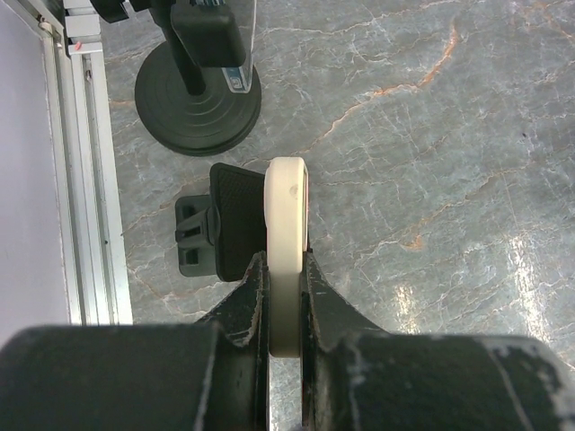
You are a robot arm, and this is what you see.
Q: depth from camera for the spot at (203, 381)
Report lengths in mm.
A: 31 millimeters
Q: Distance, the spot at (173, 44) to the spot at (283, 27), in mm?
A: 145 millimeters
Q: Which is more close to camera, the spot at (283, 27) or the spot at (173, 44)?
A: the spot at (173, 44)
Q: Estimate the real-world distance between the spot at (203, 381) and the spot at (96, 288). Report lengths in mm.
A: 338 millimeters
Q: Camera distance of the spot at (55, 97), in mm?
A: 344 millimeters
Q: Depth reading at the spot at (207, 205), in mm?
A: 306 millimeters
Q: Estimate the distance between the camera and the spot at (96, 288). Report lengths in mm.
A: 318 millimeters
